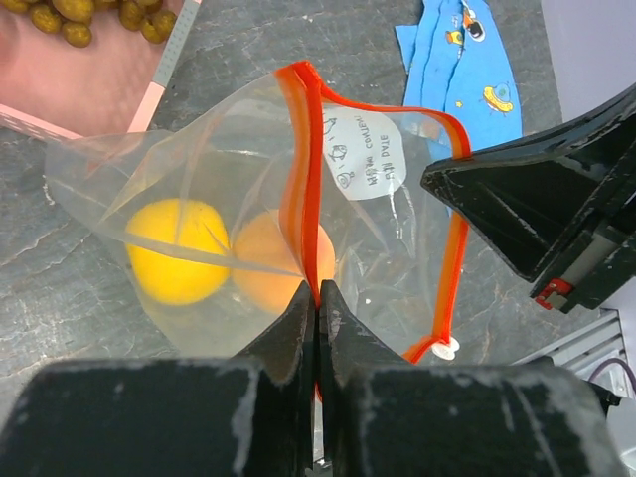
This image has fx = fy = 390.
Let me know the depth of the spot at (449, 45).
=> 531 mm
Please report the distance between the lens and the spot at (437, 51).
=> 525 mm
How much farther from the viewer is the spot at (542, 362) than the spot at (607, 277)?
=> 438 mm
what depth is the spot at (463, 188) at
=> 200 mm
